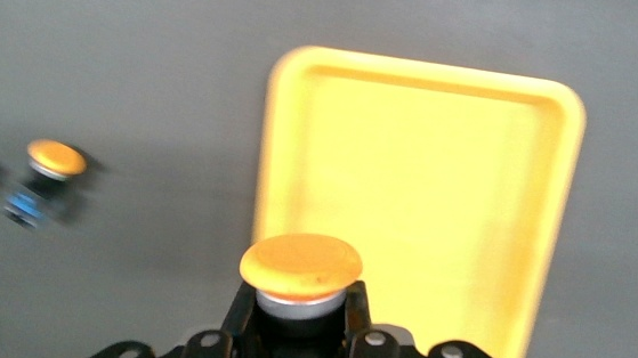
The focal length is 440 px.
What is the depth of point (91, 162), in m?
0.427
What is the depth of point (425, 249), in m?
0.435
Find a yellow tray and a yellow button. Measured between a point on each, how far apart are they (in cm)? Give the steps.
Yellow tray: pixel (437, 167), depth ≈ 41.7 cm
Yellow button: pixel (300, 268), depth ≈ 14.2 cm
Offset in the image plane ≈ 11.8 cm
Depth offset = 41.7 - 14.2 = 27.5 cm
Distance = √(offset in the image plane² + depth offset²) = √(11.8² + 27.5²) = 29.9 cm
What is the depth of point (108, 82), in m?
0.409
